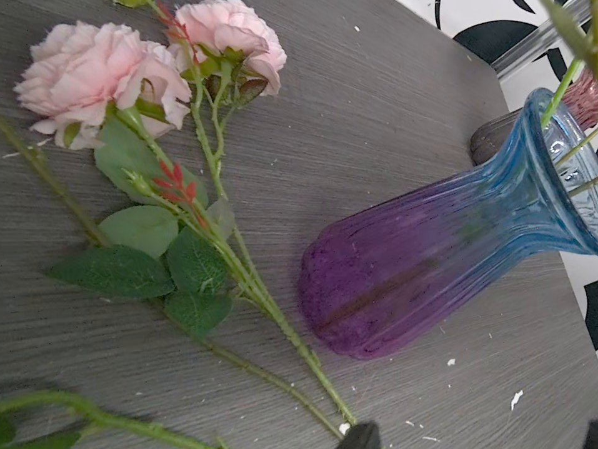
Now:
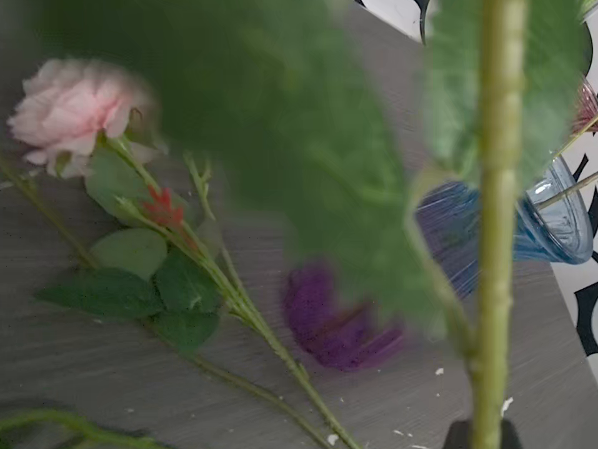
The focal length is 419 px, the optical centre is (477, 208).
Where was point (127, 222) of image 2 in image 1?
[138, 199]
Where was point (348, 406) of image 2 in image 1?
[360, 395]
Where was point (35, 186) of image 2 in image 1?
[42, 157]
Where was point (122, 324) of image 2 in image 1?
[131, 304]
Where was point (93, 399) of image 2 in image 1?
[101, 381]
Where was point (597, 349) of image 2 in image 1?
out of view
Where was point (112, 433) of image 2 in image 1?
[120, 417]
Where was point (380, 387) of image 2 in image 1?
[392, 376]
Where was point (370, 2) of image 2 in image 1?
out of view
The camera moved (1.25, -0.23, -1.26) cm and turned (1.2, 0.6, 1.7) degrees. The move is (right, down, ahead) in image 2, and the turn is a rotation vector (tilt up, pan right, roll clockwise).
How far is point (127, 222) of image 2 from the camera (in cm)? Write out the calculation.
In image 1: (138, 199)
Lens distortion: small
Corrected for the turn = (138, 199) rotated by (-1.2, -0.6, -1.7) degrees = (131, 218)
Parallax in x = 131 - 127 = 4 px, too small to triangulate
Depth ≈ 25.8 cm
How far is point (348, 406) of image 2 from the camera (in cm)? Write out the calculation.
In image 1: (360, 395)
Lens distortion: small, but non-square pixels can throw off triangulation
Depth ≈ 33.3 cm
